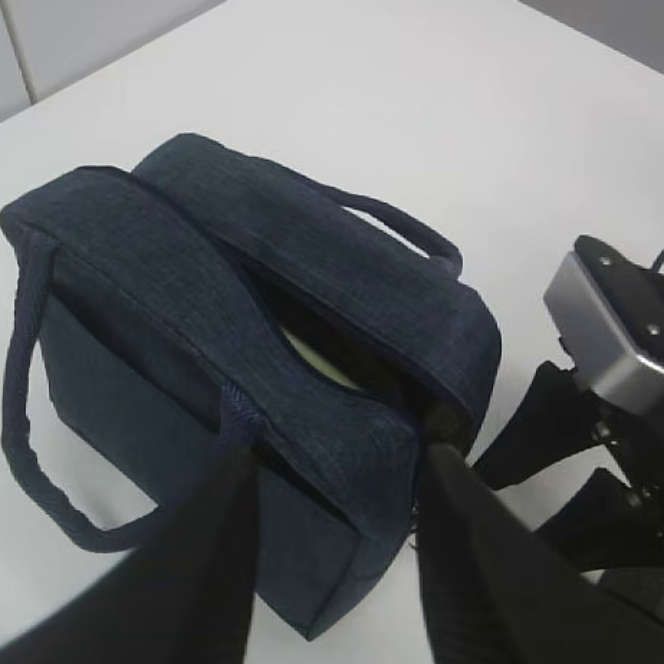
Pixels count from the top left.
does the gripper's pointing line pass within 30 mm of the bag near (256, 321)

no

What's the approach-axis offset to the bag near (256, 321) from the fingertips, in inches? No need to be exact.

Close to 7 in.

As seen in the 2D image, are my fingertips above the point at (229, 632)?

Yes.

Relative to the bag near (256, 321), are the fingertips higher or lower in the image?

In the image, the fingertips appear lower than the bag near (256, 321).

